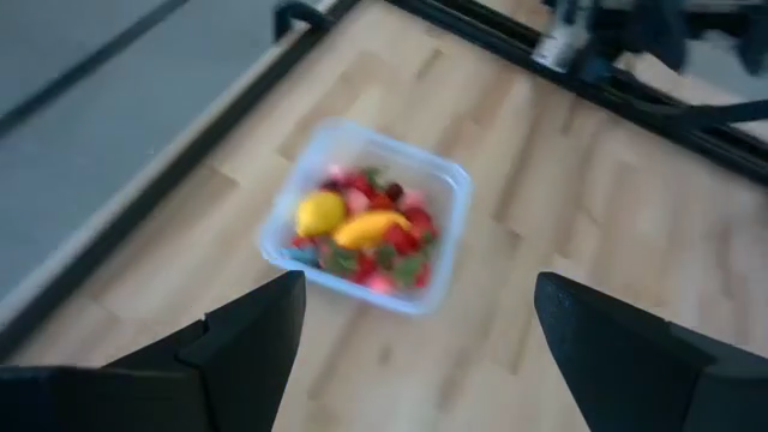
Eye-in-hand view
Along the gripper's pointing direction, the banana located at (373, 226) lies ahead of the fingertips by 28.5 cm.
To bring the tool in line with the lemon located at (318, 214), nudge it left.
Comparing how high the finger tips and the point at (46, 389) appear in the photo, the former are higher.
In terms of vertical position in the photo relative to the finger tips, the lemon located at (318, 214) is further up.
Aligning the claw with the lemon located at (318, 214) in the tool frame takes 8.4 cm left and 7.9 cm down.
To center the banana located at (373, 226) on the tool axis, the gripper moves 2.6 cm left and 9.0 cm down.
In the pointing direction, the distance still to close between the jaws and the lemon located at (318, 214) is 29.2 cm.
